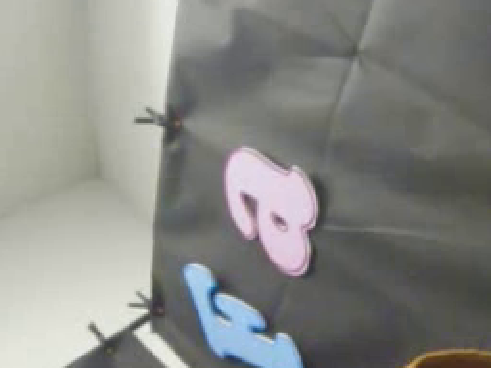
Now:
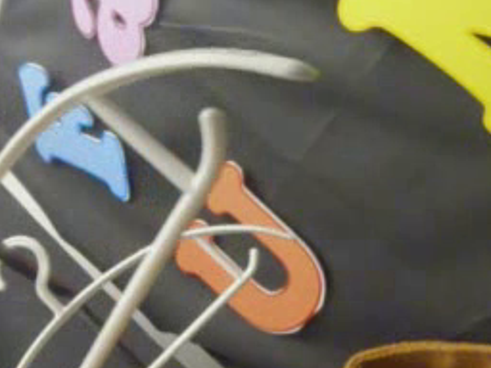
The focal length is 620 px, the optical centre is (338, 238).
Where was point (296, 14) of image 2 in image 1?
[467, 212]
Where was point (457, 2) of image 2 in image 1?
out of view
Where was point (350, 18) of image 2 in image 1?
out of view
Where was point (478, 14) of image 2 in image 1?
out of view
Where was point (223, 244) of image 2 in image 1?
out of view
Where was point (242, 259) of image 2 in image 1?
out of view
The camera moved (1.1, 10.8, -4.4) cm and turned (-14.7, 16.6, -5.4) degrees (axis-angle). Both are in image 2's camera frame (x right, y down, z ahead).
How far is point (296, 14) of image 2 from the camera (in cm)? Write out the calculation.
Match in image 1: (467, 212)
Lens distortion: too large to triangulate
Estimated depth ≈ 75.0 cm
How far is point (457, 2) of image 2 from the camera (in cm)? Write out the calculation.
Match in image 1: out of view, so can't triangulate
Estimated depth ≈ 62.7 cm
